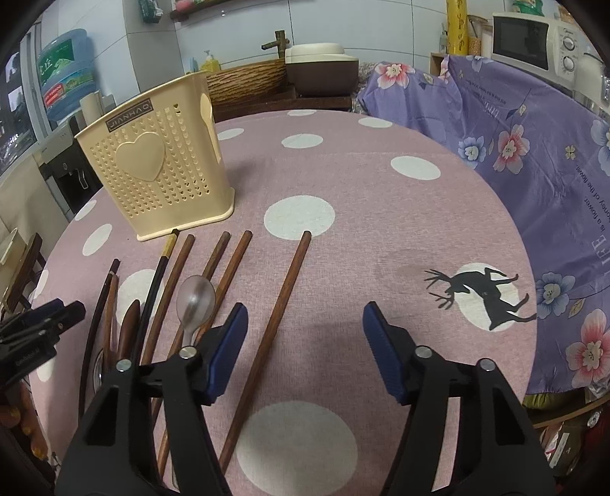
camera to pixel [165, 89] distance pls
Give it in mm. -> 132 millimeters from the camera.
The rice cooker seen at [320, 68] vs pixel [387, 153]: how much deeper into the scene is the first (mm)? -> 226 millimeters, approximately.
What is the distance between the camera and pixel [310, 54] (mm)? -> 515 millimeters or so.
distance from camera to pixel [218, 273] (mm)? -> About 196 millimeters.
What's the depth to pixel [496, 276] (mm)? -> It's 158 millimeters away.
Pixel [214, 371] to the rice cooker seen at [320, 68], how far (mm)? -> ~746 millimeters
Is the gap between the camera and pixel [346, 443] smaller than 60 millimeters? -> nope
